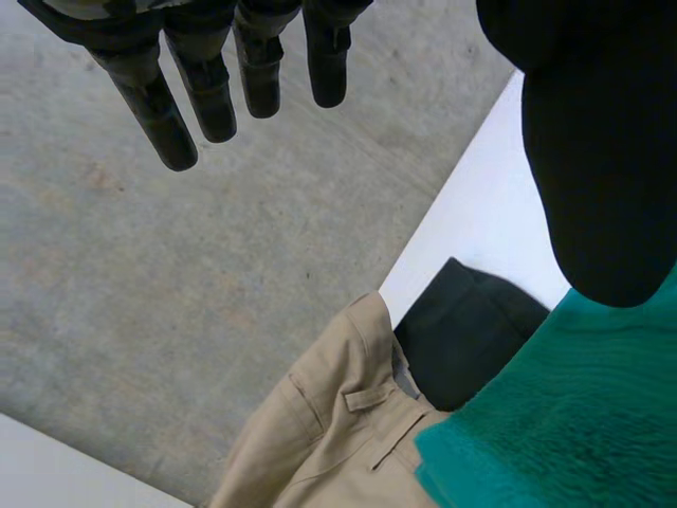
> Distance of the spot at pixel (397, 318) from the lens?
48.6 cm
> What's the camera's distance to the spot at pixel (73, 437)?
55.2 cm
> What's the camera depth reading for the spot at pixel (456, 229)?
48.3 cm
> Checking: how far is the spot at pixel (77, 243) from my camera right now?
54.2 cm
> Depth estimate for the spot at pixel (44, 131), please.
52.9 cm
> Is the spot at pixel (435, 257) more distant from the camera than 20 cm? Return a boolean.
true
